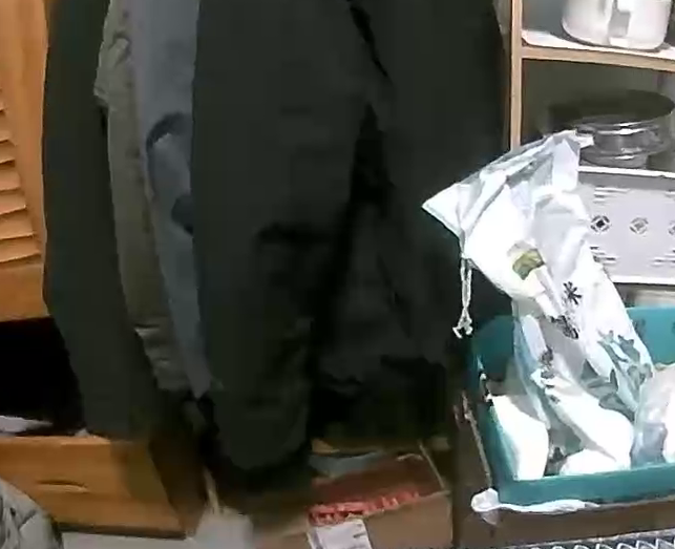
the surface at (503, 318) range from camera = 75.5 cm
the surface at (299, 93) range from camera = 56.7 cm
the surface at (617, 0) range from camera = 72.1 cm
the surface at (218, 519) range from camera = 99.6 cm
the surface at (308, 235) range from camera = 59.9 cm
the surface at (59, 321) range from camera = 69.0 cm
